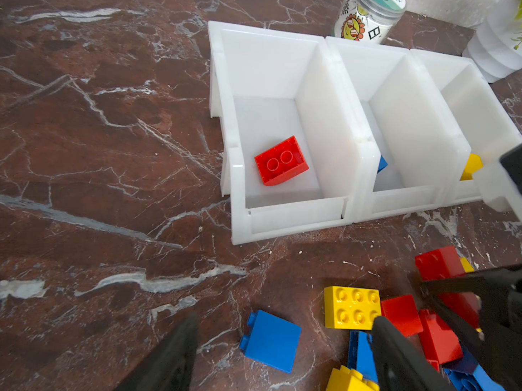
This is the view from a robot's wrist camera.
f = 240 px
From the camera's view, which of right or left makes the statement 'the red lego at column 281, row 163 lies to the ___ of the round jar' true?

left

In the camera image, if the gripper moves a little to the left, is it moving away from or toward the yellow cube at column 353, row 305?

away from

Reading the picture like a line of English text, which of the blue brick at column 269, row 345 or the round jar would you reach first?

the blue brick

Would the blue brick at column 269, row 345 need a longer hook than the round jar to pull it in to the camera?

no

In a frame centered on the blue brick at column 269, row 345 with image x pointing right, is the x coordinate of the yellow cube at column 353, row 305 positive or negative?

positive

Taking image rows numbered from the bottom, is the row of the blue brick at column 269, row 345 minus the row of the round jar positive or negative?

negative

